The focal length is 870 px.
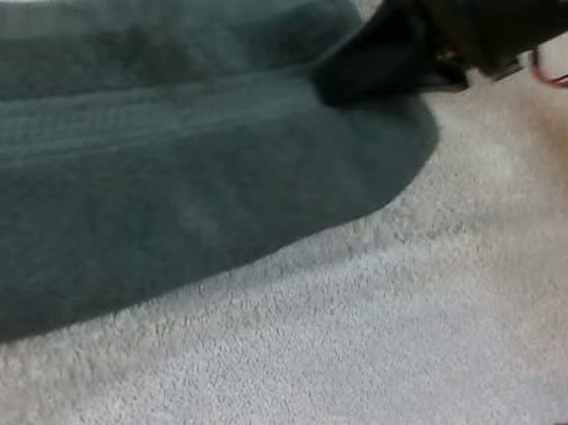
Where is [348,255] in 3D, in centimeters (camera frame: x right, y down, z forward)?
(3.0, 2.0, 40.6)

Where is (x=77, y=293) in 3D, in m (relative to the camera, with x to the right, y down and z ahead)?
(-0.076, 0.030, 0.323)

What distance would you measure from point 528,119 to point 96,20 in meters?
0.281

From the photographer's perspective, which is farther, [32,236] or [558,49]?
[558,49]

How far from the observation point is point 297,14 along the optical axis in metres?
0.437

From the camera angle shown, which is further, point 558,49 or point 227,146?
point 558,49

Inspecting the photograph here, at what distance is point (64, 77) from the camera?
0.352 metres

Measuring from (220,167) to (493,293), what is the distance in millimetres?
169

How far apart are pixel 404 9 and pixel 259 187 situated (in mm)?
102

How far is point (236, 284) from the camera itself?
1.198ft

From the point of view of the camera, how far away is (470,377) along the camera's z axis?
0.428 m

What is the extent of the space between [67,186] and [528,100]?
316 mm

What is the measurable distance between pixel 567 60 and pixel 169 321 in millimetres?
366

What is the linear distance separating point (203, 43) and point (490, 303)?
19.9 centimetres

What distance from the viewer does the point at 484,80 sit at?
51.7 cm

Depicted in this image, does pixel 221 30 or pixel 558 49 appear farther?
pixel 558 49

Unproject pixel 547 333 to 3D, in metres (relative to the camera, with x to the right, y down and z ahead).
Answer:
(0.143, 0.066, 0.476)

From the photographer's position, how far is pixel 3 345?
0.998 feet

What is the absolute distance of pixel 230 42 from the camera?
0.408 m

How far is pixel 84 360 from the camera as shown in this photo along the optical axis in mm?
317

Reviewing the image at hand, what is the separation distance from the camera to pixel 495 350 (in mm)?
445
